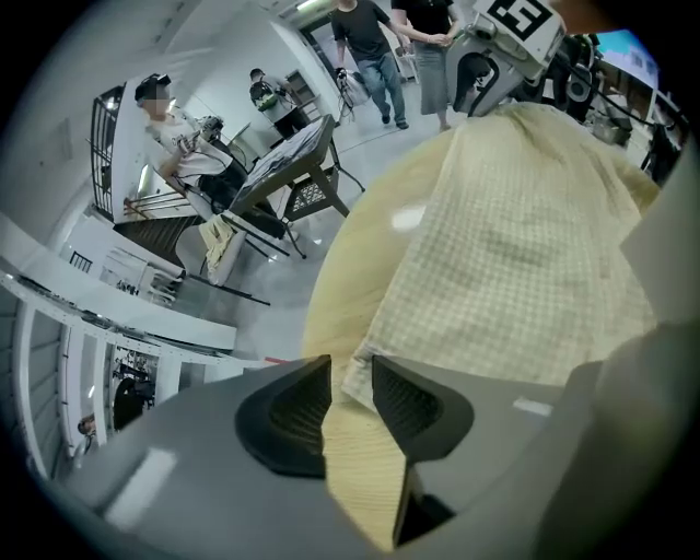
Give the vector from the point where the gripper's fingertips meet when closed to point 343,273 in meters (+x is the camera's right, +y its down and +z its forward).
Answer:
(-0.012, -0.055, 0.058)

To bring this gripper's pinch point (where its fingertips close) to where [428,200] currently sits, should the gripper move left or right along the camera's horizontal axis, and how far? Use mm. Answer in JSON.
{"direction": "right", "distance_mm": 74}

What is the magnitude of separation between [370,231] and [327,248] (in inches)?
45.05

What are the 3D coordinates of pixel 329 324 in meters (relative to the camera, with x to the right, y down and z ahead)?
(-0.018, 0.047, 0.154)

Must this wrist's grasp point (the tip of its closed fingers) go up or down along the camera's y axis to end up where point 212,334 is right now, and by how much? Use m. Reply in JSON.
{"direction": "down", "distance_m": 0.479}

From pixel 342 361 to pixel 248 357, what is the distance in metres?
1.517

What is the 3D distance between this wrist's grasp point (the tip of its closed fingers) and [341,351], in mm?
34

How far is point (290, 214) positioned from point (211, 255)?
757 mm

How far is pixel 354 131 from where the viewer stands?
2.023 m

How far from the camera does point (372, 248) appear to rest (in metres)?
0.162

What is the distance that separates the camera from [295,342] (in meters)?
1.087

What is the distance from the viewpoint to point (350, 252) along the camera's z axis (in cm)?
17.5

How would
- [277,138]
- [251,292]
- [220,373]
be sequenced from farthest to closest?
[277,138] → [251,292] → [220,373]

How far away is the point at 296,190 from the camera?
1183mm

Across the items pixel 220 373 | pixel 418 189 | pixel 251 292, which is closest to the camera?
pixel 418 189

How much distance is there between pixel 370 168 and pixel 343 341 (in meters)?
1.766

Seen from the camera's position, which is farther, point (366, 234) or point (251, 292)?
point (251, 292)

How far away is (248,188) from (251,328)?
116.1 centimetres

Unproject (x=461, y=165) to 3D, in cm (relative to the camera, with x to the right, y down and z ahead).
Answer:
(12.2, -11.9, 13.7)

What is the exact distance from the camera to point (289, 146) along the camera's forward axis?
2.478ft

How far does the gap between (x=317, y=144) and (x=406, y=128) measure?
1.816 meters

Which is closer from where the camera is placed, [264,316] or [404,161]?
[404,161]

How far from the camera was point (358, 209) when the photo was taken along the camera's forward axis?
19.4cm

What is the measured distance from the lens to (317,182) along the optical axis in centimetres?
73.2

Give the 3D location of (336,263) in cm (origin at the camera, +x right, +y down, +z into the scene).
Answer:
(-1.3, -1.4, 17.9)

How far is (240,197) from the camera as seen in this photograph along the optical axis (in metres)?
0.772

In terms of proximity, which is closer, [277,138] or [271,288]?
[271,288]
